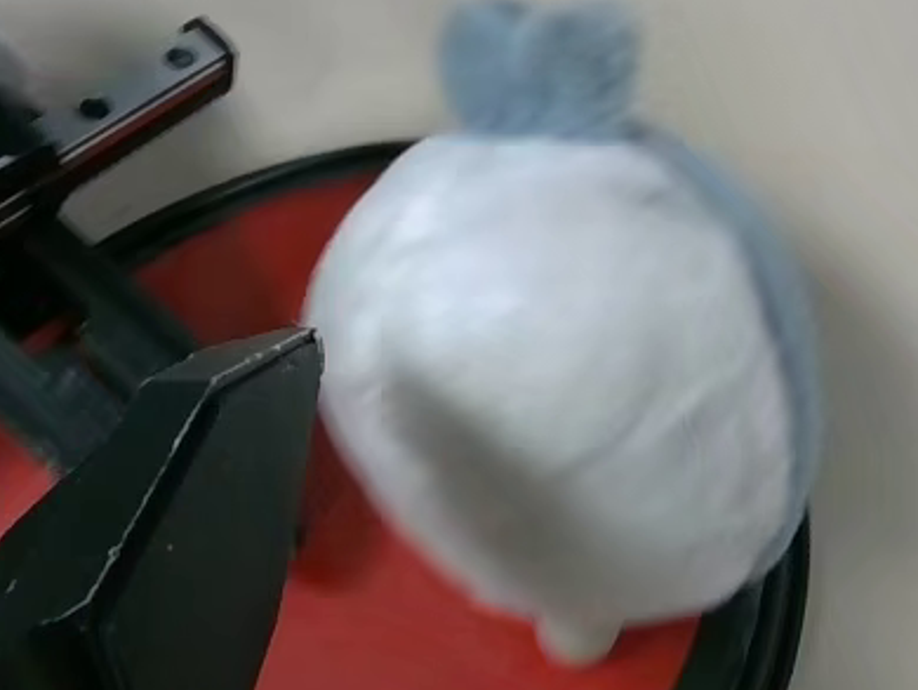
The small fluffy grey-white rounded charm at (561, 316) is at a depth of eleven centimetres.
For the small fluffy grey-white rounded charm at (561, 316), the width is six centimetres.
